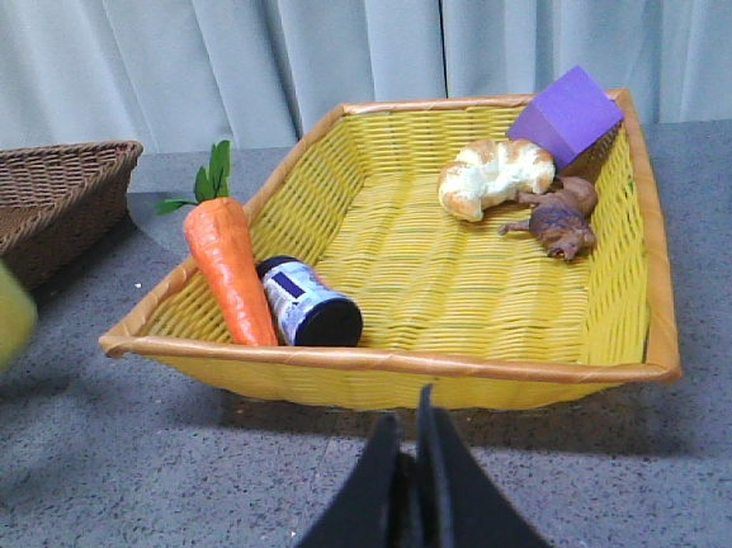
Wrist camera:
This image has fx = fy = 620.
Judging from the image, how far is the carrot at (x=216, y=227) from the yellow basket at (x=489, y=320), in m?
Roughly 0.185 m.

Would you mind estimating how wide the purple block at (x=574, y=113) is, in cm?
Roughly 6.9 cm.

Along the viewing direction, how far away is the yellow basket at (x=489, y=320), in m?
Roughly 0.413 m.

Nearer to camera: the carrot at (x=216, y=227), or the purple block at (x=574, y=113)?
The carrot.

